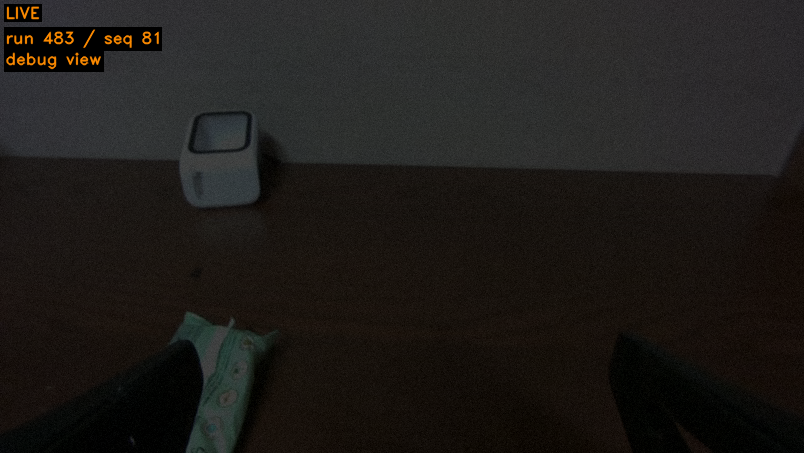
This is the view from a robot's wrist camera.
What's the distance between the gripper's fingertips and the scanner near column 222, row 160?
0.425m.
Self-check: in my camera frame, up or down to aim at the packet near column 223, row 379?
Down.
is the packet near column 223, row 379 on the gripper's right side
No.
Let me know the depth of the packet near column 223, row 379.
0.250m.
